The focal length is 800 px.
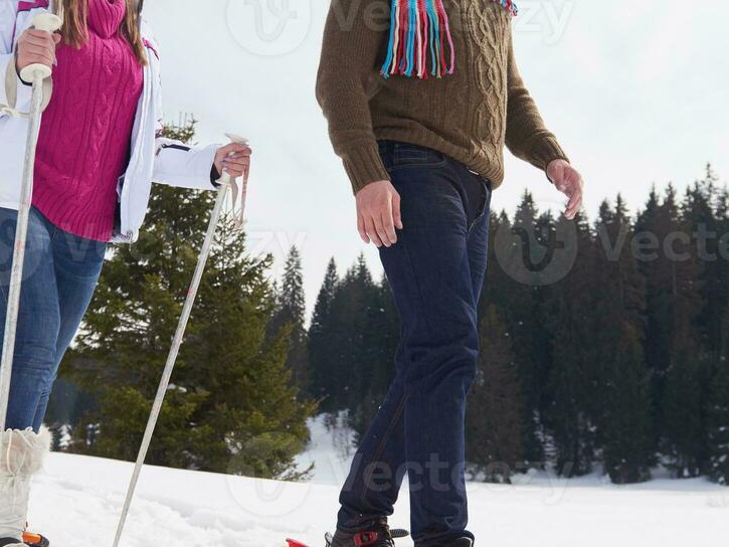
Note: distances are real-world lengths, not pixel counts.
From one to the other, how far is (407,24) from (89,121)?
1073 mm

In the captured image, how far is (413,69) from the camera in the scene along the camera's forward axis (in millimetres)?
2544

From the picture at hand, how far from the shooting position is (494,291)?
49.5 meters

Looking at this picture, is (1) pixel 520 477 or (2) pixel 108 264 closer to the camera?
(2) pixel 108 264

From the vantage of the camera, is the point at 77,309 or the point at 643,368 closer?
the point at 77,309

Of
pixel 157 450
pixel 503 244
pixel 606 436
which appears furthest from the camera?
pixel 503 244

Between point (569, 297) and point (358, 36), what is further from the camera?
point (569, 297)

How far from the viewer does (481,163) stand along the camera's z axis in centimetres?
262

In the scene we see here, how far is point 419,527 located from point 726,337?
40.3 metres

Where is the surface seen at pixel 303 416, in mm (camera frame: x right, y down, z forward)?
(-1215, 2813, 15656)

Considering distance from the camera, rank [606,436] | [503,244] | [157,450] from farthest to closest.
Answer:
[503,244] > [606,436] > [157,450]

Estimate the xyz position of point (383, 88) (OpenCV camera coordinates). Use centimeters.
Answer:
(6, -60, 262)

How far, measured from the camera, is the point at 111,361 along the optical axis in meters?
14.5

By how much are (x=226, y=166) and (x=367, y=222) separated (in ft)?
2.31

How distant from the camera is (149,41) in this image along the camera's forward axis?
2856 mm

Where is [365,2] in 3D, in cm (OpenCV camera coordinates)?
(0, -88, 260)

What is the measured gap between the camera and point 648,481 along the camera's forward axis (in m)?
39.1

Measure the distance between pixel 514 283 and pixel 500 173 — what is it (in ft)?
153

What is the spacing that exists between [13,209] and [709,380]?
40662 mm

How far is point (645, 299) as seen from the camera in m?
45.3

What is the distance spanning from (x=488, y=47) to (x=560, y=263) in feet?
150

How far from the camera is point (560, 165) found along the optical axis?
3.06m

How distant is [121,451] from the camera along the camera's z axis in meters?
13.6
